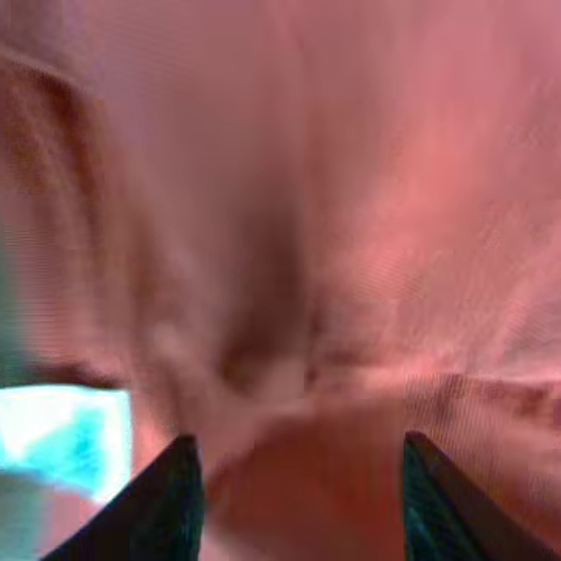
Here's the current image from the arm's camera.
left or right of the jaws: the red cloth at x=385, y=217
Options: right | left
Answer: right
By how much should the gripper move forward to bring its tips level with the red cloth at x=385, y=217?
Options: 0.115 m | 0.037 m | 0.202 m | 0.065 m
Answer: 0.037 m
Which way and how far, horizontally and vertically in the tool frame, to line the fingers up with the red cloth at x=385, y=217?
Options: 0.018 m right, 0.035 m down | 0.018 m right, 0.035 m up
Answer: 0.018 m right, 0.035 m up
